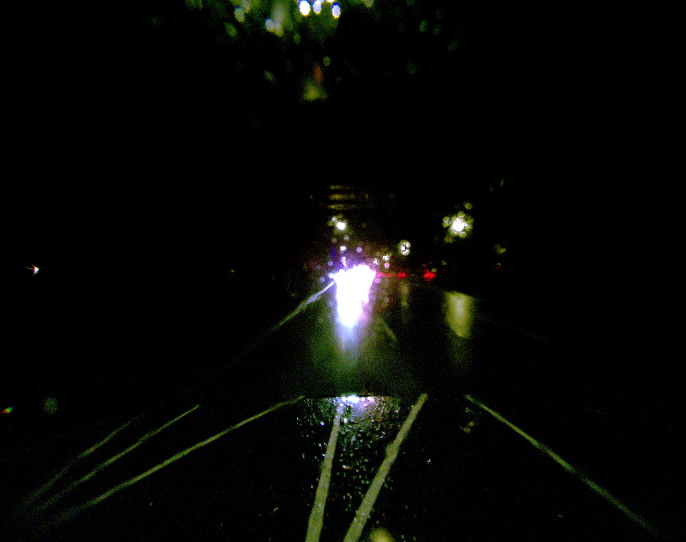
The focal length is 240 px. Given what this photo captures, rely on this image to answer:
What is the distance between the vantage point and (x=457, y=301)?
39.8 ft

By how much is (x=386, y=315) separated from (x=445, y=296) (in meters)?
6.90

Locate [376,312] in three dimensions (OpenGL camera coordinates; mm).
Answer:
(1311, -1556, -9732)

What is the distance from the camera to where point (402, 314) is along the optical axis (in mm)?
9095

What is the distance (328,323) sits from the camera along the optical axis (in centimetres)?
779

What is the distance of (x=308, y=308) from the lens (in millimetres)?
11339

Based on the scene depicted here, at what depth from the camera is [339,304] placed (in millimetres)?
12062

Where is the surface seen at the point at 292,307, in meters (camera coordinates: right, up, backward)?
(-2.18, -1.40, -10.09)

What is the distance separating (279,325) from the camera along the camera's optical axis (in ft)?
23.0

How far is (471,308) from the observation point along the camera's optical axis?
32.5 ft

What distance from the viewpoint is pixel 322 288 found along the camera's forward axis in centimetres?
2170

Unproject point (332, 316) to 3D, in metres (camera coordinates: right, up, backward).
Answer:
(-0.42, -1.57, -8.75)

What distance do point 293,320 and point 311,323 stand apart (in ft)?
3.28

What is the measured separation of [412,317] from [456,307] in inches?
119

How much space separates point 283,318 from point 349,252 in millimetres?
50276

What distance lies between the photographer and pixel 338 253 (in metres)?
59.1
